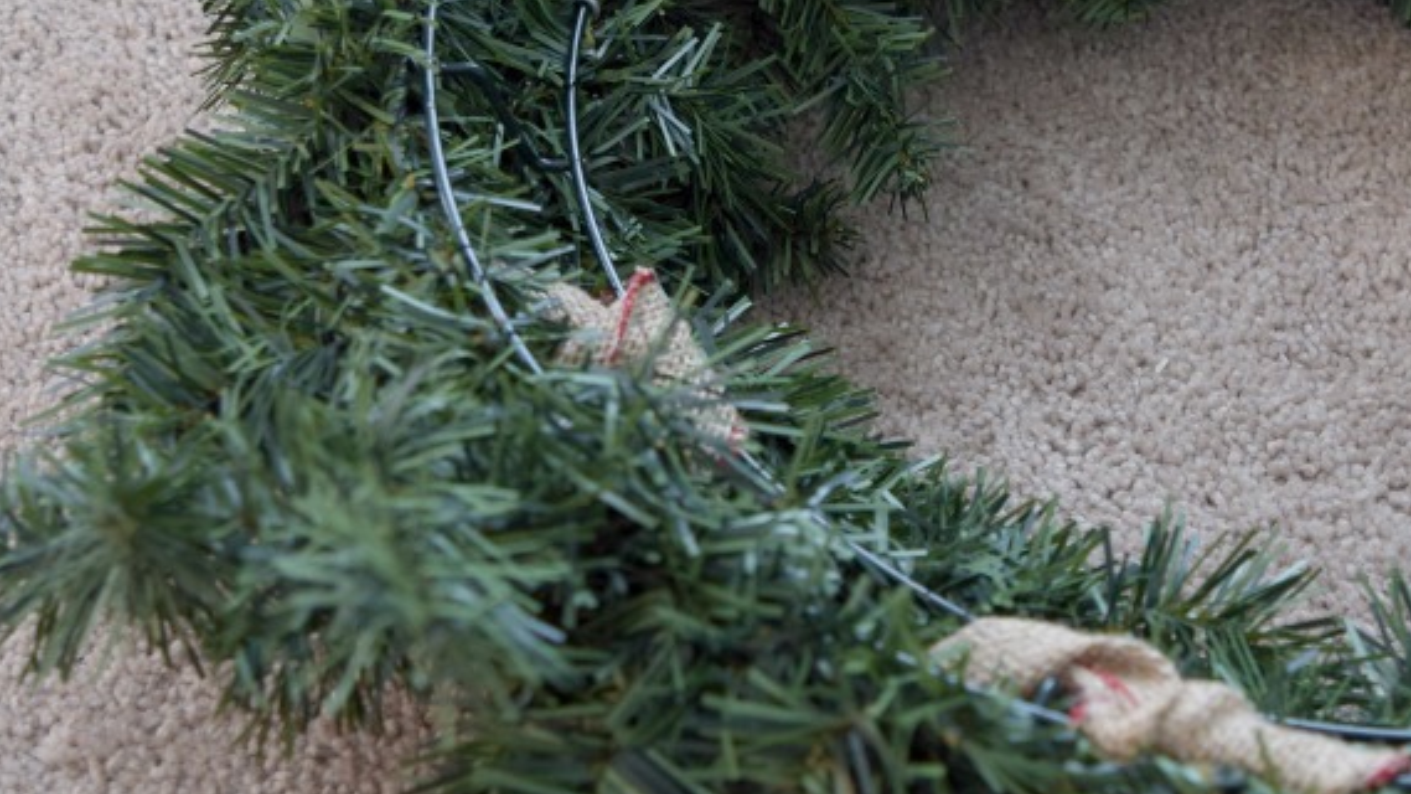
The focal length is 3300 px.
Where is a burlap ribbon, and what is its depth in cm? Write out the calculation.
Position in the image: (1161, 708)
Edges: (943, 638), (1384, 782)
Span in pixels = √((1384 − 943)² + (782 − 638)²) = 464 px
Real span ≈ 12.0 cm
Distance = focal length × real span ÷ span in pixels = 3300 × 12.0 ÷ 464 = 85.3 cm
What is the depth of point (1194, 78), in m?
1.196
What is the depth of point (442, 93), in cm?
97.7
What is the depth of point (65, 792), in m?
1.020
